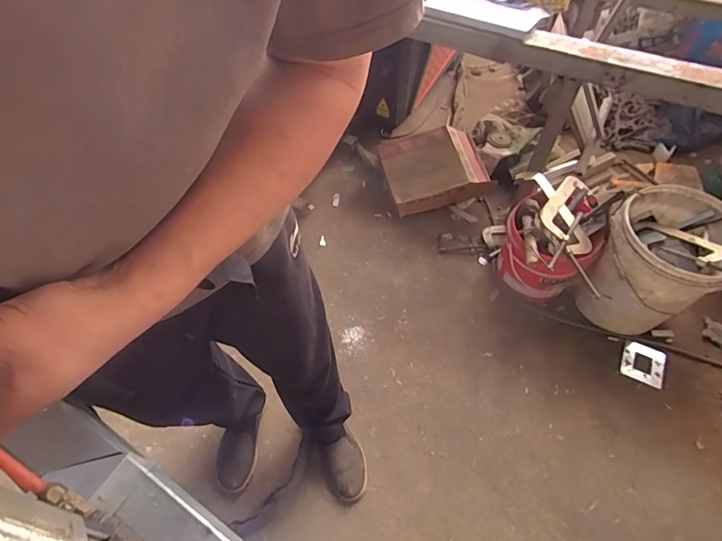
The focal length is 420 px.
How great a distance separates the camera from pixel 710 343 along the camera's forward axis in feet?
4.904

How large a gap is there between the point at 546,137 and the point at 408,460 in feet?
3.673

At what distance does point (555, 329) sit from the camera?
4.801 feet

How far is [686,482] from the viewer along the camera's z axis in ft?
4.076

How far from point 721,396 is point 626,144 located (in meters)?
1.225

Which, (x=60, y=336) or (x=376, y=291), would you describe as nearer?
(x=60, y=336)

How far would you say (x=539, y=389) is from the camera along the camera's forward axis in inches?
52.73

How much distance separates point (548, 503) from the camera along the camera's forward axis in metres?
1.141

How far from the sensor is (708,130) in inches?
76.98

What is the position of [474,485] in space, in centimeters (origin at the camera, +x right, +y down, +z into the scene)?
(30.7, 58.5, 115.5)

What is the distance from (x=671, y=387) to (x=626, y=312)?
296mm

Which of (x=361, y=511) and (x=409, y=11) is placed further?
(x=361, y=511)

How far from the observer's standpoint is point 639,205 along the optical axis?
1.384 meters

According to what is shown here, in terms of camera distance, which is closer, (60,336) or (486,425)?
(60,336)

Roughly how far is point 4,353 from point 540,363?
4.656 ft

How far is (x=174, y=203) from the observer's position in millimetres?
278

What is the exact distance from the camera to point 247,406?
1.048m

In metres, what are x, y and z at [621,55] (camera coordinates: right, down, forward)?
(0.534, -0.444, 0.886)

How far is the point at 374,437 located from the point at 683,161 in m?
2.030

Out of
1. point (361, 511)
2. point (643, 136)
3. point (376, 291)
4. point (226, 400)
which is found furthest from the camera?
point (643, 136)

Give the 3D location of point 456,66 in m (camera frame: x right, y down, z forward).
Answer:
(0.511, -1.108, 2.305)

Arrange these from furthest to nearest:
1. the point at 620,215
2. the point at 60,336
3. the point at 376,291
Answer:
the point at 376,291 > the point at 620,215 > the point at 60,336

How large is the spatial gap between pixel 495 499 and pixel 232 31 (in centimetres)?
125.1
